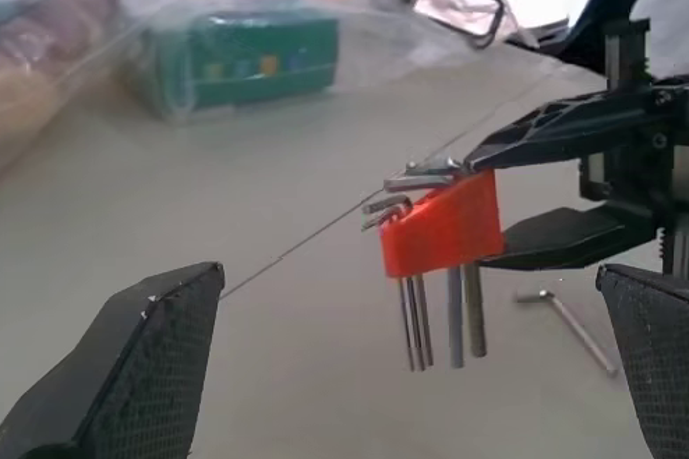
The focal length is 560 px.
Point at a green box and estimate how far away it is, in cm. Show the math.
Position in the image: (241, 41)
Edge pixels: (126, 64), (336, 22)
Apparent size = √((336 − 126)² + (64 − 22)²) = 214 px
Actual size ≈ 19.0 cm
Distance = focal length × actual size ÷ apparent size = 560 × 19.0 ÷ 214 = 49.7 cm
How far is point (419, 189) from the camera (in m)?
0.16
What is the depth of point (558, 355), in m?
0.30
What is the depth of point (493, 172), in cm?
16.1
